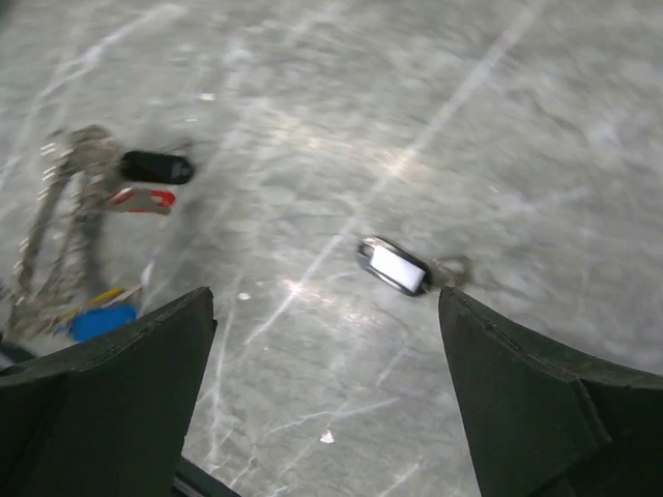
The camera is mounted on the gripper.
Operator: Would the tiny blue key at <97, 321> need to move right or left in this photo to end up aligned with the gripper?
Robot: right
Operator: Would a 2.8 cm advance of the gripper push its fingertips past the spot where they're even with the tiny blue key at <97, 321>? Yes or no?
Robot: no
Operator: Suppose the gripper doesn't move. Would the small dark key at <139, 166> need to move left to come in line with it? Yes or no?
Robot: no
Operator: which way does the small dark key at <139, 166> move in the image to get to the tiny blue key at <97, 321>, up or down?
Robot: down
